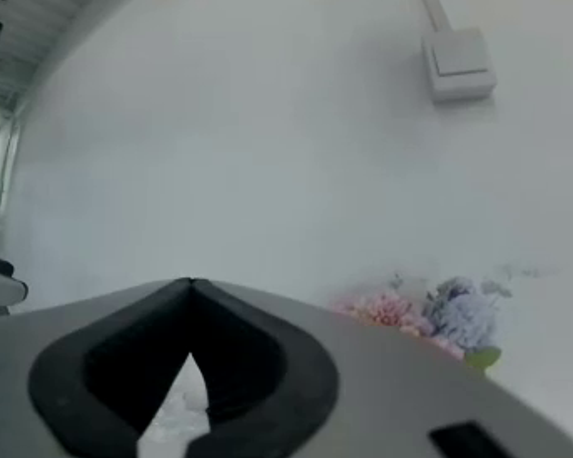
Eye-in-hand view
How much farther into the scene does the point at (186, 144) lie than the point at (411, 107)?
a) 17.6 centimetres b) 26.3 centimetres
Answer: a)
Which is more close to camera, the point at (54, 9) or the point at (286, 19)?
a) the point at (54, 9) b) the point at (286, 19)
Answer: b)
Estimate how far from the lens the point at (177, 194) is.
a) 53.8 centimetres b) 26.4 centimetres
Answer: a)
